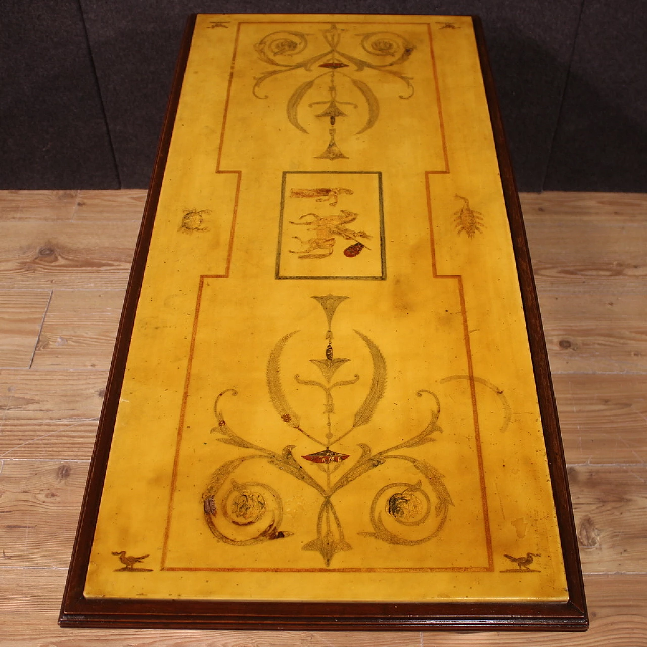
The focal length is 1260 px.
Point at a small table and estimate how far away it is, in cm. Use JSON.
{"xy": [327, 349], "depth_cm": 193.0}
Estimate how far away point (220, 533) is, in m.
1.745
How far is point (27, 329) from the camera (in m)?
2.706
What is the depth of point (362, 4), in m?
2.757
